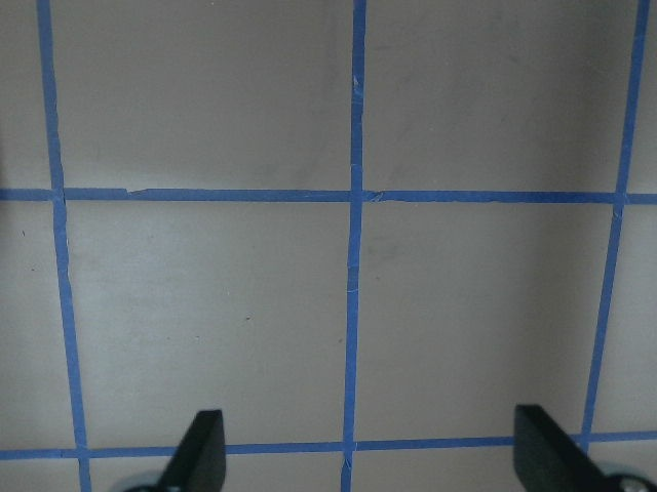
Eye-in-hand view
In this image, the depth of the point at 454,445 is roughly 47.1 centimeters.
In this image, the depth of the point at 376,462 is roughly 46.8 centimeters.
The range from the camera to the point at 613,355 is 46.4 centimeters.
